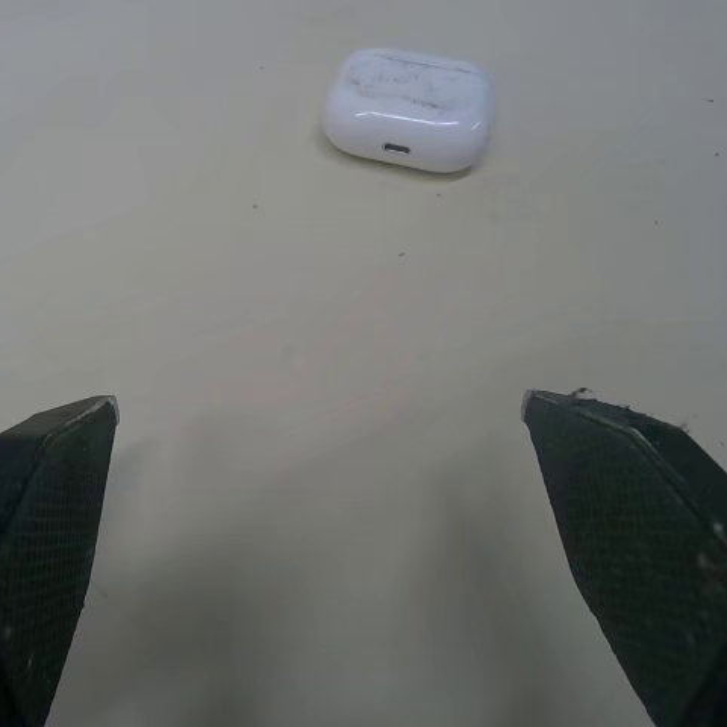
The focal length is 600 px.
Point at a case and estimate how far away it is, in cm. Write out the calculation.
Pixel: (406, 111)
Edge pixels: (327, 93), (489, 125)
Span in the image = sqrt((489 - 327)^2 + (125 - 93)^2) = 165 px
True span ≈ 4.6 cm
Depth = focal length * true span / span in the image = 600 * 4.6 / 165 = 16.7 cm
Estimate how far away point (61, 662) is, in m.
0.072
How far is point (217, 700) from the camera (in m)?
0.094
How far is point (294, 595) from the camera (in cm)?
10.4
